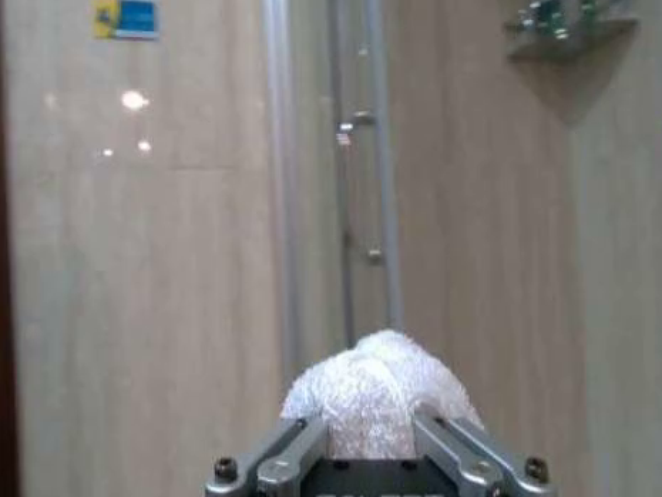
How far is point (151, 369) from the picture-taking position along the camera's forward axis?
94.0cm

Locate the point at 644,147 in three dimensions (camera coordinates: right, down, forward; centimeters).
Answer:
(74.5, -18.0, 108.2)

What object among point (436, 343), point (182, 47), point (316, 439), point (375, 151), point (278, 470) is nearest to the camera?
point (278, 470)

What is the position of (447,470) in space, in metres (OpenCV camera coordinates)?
(0.036, 0.052, 0.143)

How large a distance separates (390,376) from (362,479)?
0.153ft

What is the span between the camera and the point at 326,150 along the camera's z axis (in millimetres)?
1038

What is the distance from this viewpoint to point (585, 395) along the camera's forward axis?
3.960 ft

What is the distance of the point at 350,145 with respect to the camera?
0.64 metres

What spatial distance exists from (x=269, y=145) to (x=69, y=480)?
636mm

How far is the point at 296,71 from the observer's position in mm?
1033

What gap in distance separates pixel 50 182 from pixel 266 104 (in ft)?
1.46

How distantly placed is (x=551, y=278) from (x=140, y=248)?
40.11 inches

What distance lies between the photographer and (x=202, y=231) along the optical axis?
3.226 feet

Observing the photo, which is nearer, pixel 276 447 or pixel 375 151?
pixel 276 447

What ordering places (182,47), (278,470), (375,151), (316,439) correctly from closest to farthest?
(278,470) → (316,439) → (375,151) → (182,47)

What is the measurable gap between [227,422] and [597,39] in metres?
1.15

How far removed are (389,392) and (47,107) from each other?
38.19 inches

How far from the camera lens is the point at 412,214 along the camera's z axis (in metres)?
1.13

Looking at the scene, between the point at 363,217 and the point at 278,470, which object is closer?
the point at 278,470

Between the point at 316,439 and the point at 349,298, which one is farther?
the point at 349,298

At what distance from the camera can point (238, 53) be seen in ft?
3.37

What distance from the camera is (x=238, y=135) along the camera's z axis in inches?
40.03

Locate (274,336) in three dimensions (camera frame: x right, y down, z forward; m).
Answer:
(-0.122, 0.143, 1.006)
